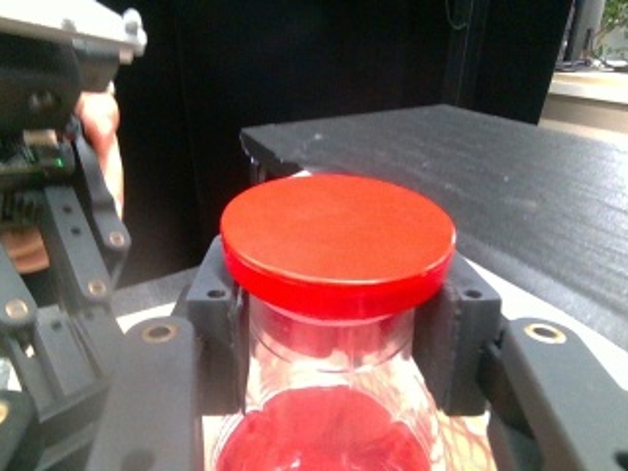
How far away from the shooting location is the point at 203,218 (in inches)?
50.81

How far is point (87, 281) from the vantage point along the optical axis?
0.431 feet

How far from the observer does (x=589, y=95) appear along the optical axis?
4.852 feet

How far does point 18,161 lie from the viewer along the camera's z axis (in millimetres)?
139

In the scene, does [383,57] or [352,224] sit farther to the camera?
[383,57]

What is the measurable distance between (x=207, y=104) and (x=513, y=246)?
1.13 m

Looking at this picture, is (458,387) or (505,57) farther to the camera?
(505,57)

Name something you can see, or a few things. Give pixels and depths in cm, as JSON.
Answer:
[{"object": "lid", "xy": [338, 240], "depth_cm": 7.4}]

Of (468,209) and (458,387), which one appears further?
(468,209)

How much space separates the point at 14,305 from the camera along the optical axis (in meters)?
0.12

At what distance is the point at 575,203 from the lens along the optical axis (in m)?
0.20

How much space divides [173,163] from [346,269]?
122.5cm

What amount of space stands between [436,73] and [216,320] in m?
1.63

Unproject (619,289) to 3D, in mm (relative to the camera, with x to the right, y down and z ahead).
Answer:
(93, 17, 136)

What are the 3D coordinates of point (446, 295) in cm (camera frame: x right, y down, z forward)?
(2.3, 1.0, 7.5)

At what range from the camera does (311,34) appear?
1239 mm

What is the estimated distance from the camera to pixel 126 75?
41.41 inches

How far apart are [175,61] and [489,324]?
118.6 centimetres
